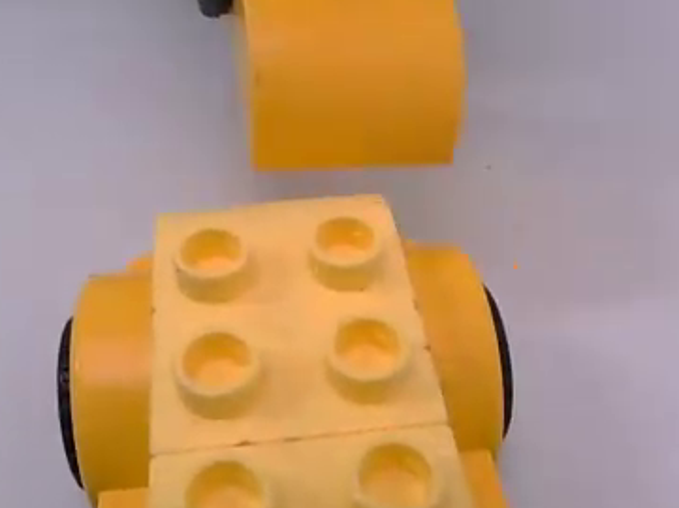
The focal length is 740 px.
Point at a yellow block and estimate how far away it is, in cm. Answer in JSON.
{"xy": [350, 64], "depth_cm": 10.7}
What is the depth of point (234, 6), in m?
0.12
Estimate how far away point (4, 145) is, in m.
0.17
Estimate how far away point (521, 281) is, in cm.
14.4
